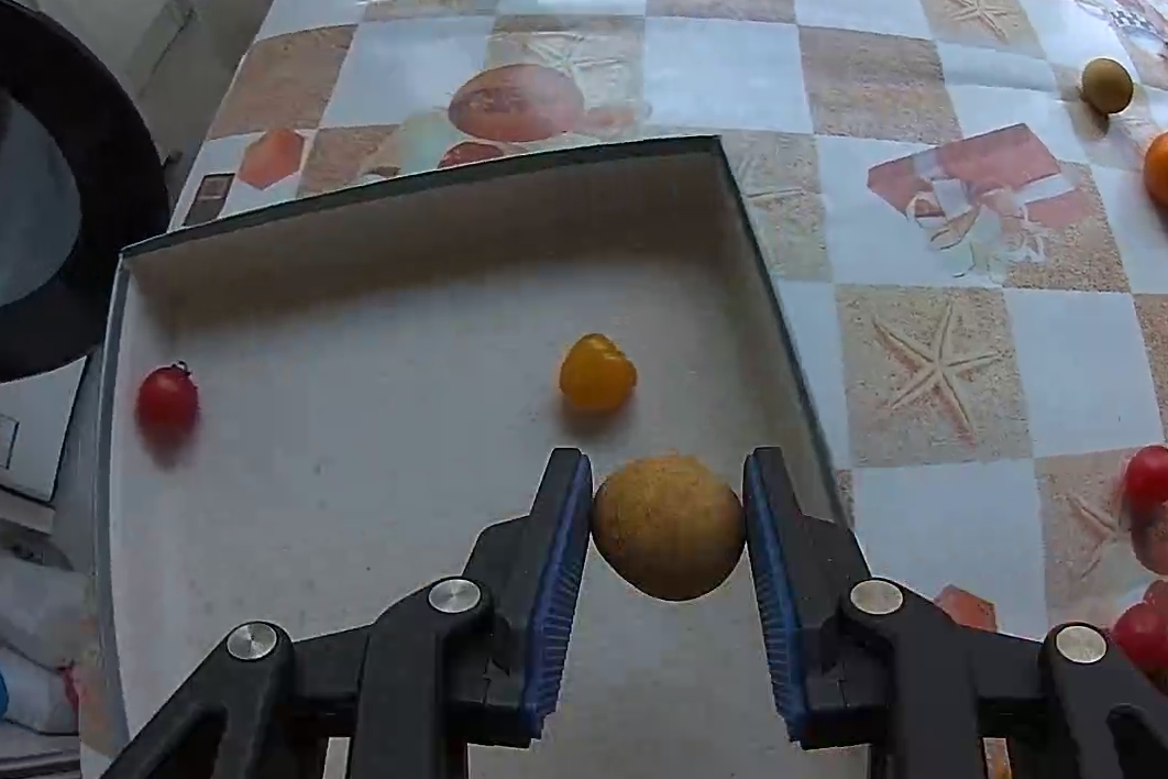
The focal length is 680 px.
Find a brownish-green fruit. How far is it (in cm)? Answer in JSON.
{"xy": [670, 527], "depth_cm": 10.7}
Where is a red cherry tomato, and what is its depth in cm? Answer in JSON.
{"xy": [1153, 472], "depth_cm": 18.1}
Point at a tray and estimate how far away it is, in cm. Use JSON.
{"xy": [371, 342], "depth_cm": 20.2}
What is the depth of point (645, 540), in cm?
10.7
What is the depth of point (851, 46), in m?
0.278
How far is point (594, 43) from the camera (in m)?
0.270
